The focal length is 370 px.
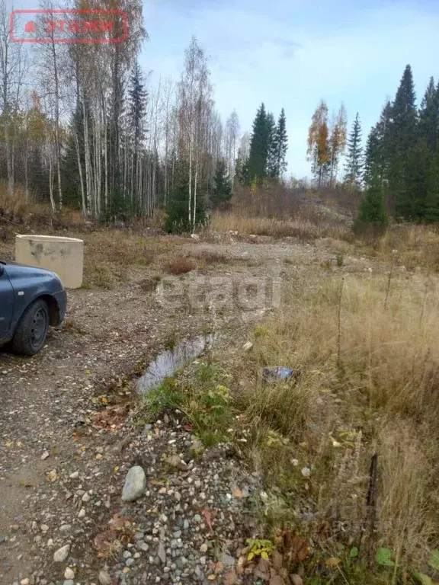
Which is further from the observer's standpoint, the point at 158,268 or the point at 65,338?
the point at 158,268

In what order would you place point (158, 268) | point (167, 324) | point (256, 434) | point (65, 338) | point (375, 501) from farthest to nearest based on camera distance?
point (158, 268) → point (167, 324) → point (65, 338) → point (256, 434) → point (375, 501)

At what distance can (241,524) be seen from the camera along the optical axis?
2297 mm

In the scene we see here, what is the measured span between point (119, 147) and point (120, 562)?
23332 mm

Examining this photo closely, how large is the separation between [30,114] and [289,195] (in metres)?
20.9

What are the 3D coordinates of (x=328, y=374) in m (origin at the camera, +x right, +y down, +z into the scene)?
(1.17, 0.88, 3.92)

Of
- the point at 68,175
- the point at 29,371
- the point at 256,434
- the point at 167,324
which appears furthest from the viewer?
the point at 68,175

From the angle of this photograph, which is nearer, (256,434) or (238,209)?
(256,434)

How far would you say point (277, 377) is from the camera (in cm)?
369

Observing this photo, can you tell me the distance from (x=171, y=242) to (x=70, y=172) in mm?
14425

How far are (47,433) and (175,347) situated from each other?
261 cm

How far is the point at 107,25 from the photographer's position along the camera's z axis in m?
17.1

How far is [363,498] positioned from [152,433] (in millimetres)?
1638

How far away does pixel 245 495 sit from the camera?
248 centimetres

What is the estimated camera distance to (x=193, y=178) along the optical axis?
20641mm

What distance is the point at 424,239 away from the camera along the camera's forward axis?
16.4 m

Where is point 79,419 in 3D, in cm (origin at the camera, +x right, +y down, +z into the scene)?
(-130, 118, 340)

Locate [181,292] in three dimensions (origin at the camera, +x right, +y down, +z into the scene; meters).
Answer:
(-0.90, -0.01, 8.76)

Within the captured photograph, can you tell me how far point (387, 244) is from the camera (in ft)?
52.8

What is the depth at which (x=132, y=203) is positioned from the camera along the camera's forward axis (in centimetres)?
1988

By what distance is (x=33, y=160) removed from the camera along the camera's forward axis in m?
31.2

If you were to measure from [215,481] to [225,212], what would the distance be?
25.8 m

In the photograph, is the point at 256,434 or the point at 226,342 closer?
the point at 256,434
